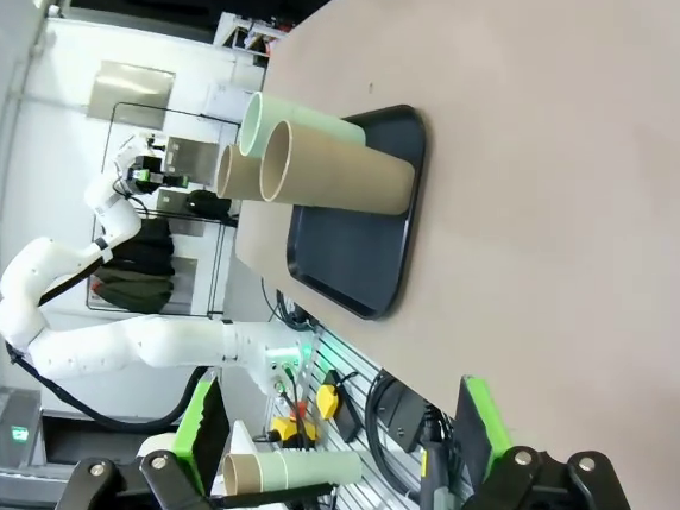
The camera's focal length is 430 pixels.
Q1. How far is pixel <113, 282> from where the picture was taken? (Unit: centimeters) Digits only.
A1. 362

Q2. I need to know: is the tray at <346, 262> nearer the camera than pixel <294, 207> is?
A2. yep

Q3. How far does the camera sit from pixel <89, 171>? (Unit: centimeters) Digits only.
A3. 360

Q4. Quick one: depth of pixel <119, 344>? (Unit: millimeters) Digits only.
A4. 875

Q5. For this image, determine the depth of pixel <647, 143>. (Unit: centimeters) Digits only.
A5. 24

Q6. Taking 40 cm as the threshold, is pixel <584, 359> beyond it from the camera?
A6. nope

